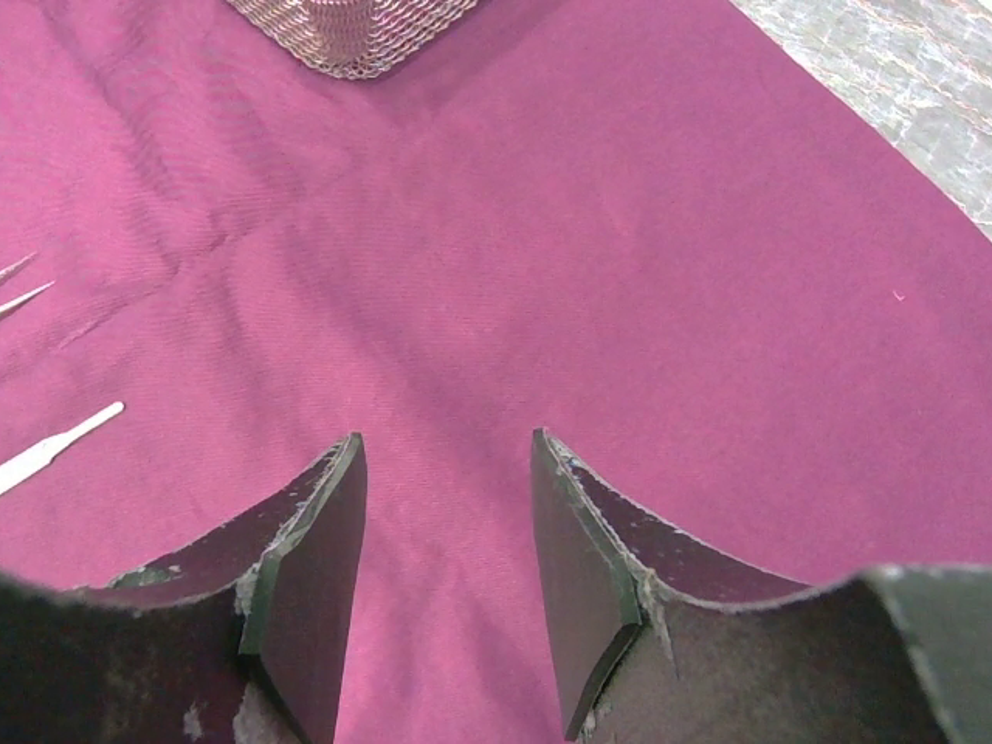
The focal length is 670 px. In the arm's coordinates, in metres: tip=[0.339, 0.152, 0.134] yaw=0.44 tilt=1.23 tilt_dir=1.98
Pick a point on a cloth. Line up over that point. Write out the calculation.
Cloth: pixel (578, 233)
Going straight down, the gripper lands at: (422, 519)
Offset right in the picture ≈ 0.071 m
Offset up in the picture ≈ 0.129 m
Picture right, in the arm's axes = (cos(yaw), sin(yaw)) = (cos(0.44), sin(0.44)) = (0.905, 0.426)
Picture up, in the arm's axes = (-sin(yaw), cos(yaw)) = (-0.426, 0.905)
Move = offset right * picture right + offset up * picture up = 0.071 * (0.905, 0.426) + 0.129 * (-0.426, 0.905) = (0.009, 0.147) m
New position = tip + move = (0.339, 0.152) + (0.009, 0.147) = (0.348, 0.299) m
Distance to move = sqrt(0.009^2 + 0.147^2) = 0.147 m
Lined up before the move (within 0.02 m)? 0.147 >= 0.02, so no
